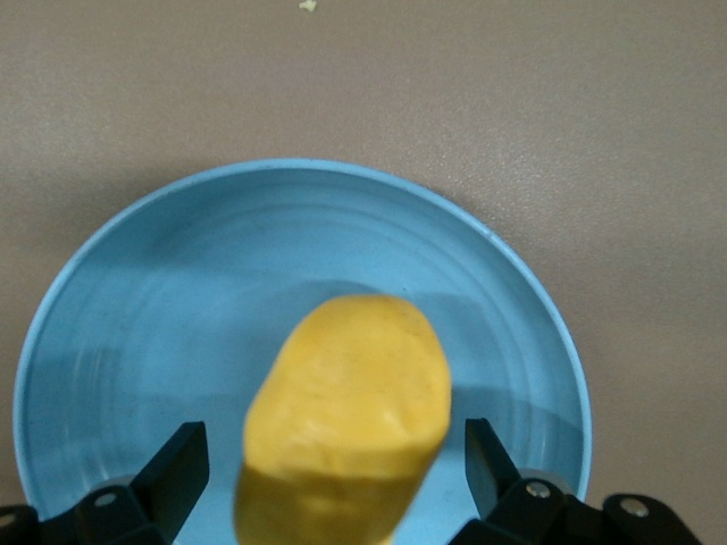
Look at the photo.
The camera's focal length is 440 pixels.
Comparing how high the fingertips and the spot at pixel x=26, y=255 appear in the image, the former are lower.
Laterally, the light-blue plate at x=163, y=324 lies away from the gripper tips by 63 mm to the left.
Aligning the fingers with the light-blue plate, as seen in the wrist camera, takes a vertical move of 42 mm up.
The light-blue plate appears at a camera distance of 159 mm.
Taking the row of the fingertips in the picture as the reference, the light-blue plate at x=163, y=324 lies above it.
